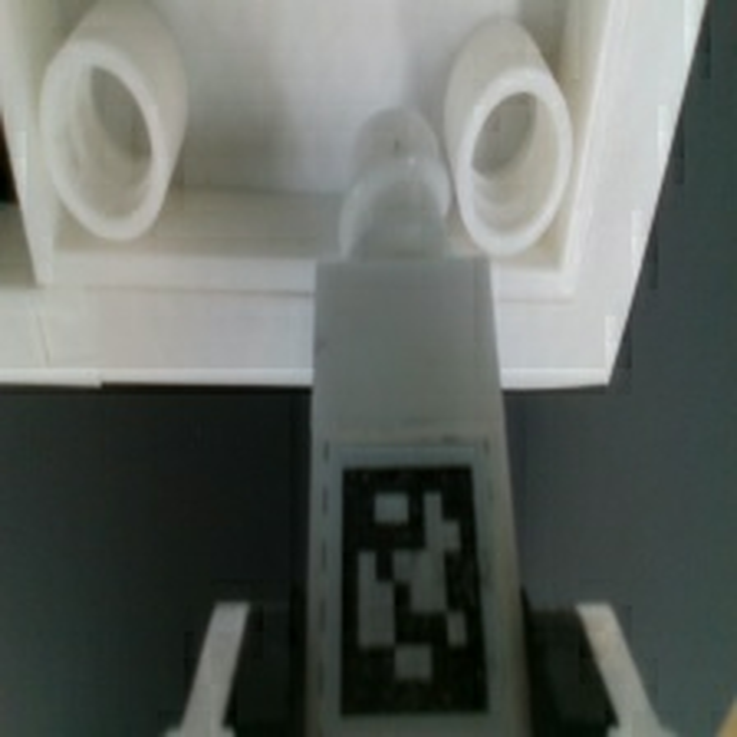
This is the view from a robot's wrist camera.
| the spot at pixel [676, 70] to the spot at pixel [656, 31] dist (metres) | 0.010 |
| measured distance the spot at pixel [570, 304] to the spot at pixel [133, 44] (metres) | 0.141 |
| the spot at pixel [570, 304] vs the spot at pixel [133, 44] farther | spot at pixel [570, 304] |
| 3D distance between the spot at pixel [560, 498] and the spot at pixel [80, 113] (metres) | 0.214 |
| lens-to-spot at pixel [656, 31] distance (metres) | 0.144 |
